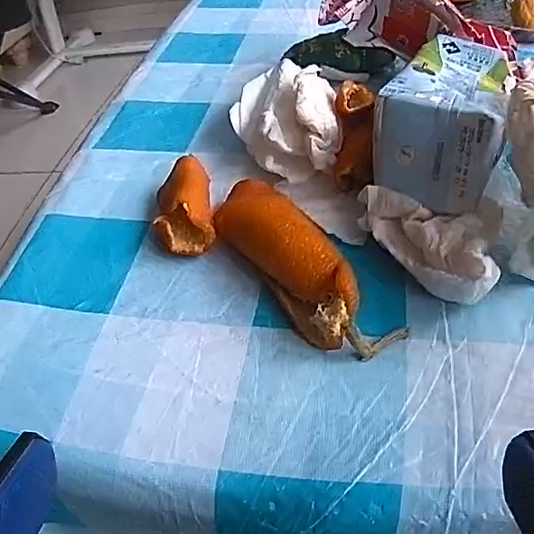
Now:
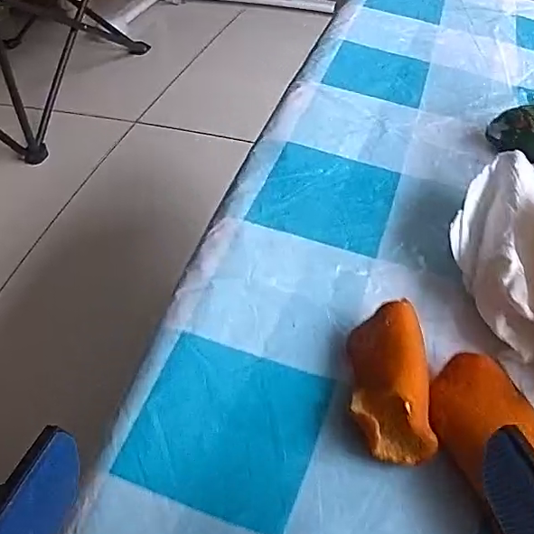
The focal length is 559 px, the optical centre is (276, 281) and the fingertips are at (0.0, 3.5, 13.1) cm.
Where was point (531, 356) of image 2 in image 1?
[299, 179]
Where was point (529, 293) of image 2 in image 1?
[285, 135]
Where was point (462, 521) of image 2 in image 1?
[247, 285]
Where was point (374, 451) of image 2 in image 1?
[171, 247]
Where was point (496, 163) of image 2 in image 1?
[271, 72]
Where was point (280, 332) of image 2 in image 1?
[114, 201]
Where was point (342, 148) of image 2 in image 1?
[168, 96]
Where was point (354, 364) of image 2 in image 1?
[160, 204]
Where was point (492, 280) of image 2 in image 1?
[259, 134]
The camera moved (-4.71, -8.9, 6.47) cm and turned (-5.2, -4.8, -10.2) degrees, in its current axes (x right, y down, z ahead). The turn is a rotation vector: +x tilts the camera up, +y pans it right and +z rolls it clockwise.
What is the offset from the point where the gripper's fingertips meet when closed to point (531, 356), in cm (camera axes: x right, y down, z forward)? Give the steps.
Match in image 1: (299, 179)
Lens distortion: large, but it has little effect on this depth
Corrected for the turn = (299, 179) rotated by (5.2, 4.8, 10.2) degrees = (370, 135)
Parallax in y = 135 − 356 = -221 px
Pixels from centre = 135 − 281 = -146 px
Depth = (focal length × move down − pixels from centre × move ahead) / parallax = (559 × (-8.9) − (-146) × 6.47) / (-221) = (-4975.1 − (-944.62)) / (-221) = -4030.48 / (-221) = 18.2 cm
Right of the camera ≈ 9.1 cm
Down from the camera ≈ 2.7 cm
Offset = (right, down, depth) − fingertips = (9.1, 2.7, 18.2) − (0.0, 3.5, 13.1) = (9.1, -0.8, 5.1) cm
Between the fingers? no
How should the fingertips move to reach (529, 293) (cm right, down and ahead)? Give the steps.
Match in image 1: (285, 135)
Lens distortion: large, but it has little effect on this depth
Corrected for the turn = (285, 135) rotated by (5.2, 4.8, 10.2) degrees = (364, 87)
Parallax in y = 87 − 293 = -206 px
Pixels from centre = 87 − 281 = -194 px
Depth = (focal length × move down − pixels from centre × move ahead) / parallax = (559 × (-8.9) − (-194) × 6.47) / (-206) = (-4975.1 − (-1255.18)) / (-206) = -3719.92 / (-206) = 18.1 cm
Right of the camera ≈ 8.8 cm
Down from the camera ≈ 0.4 cm
Offset = (right, down, depth) − fingertips = (8.8, 0.4, 18.1) − (0.0, 3.5, 13.1) = (8.8, -3.1, 5.0) cm
Between the fingers? no
